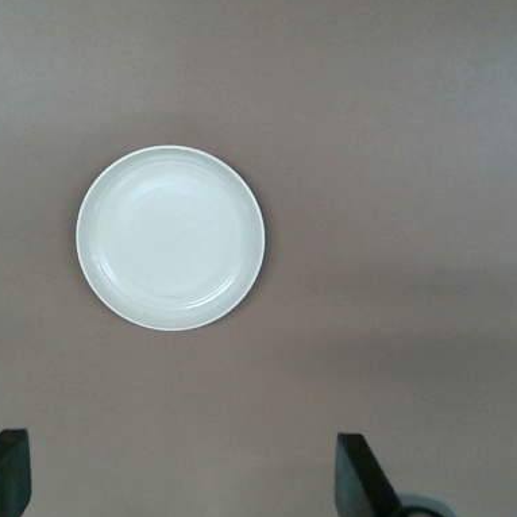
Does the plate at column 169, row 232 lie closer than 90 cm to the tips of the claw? Yes
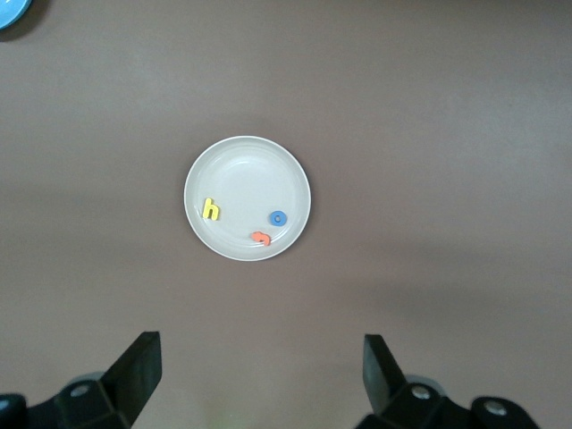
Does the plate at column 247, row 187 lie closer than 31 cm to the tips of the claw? No
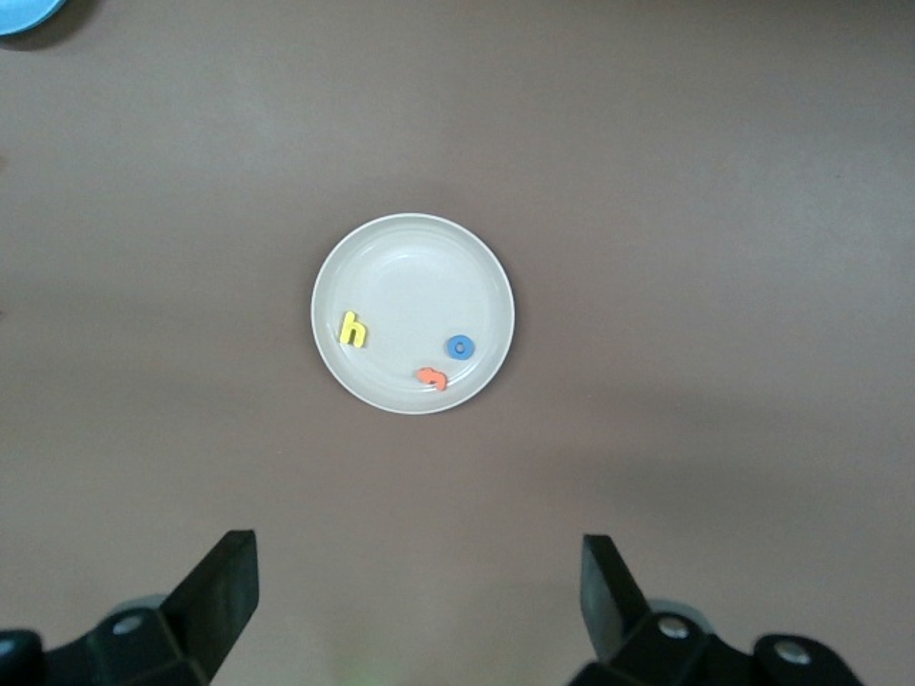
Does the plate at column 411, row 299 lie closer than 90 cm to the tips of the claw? Yes
